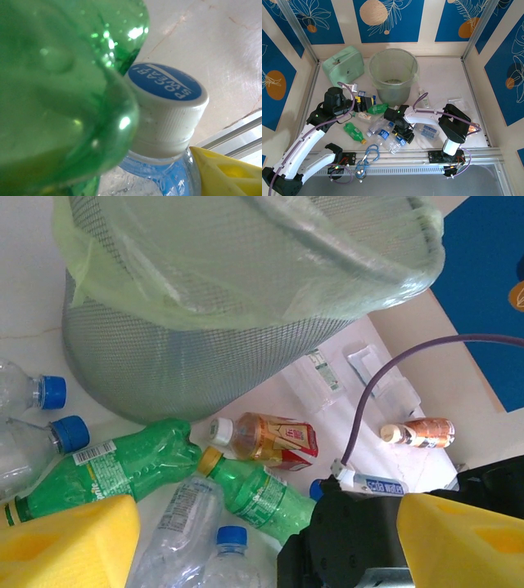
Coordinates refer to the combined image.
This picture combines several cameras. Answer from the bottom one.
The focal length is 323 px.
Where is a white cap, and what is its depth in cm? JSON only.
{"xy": [221, 431], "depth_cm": 35.1}
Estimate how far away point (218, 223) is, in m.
0.123
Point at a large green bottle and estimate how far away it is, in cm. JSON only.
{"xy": [122, 470], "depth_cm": 25.8}
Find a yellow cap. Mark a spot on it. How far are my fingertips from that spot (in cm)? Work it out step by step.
Where the fingertips would meet: pixel (267, 510), depth ≈ 9.4 cm
Yellow cap: pixel (210, 461), depth ≈ 33.0 cm
Ahead = object depth - fingertip depth = 33.0 - 9.4 = 23.6 cm
Right of the fingertips ≈ -5.5 cm
Down from the fingertips ≈ 3.6 cm
Straight-line distance = √(ahead² + right² + down²) = √(23.6² + (-5.5)² + 3.6²) = 24.5 cm
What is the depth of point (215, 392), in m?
0.282
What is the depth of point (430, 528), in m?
0.076
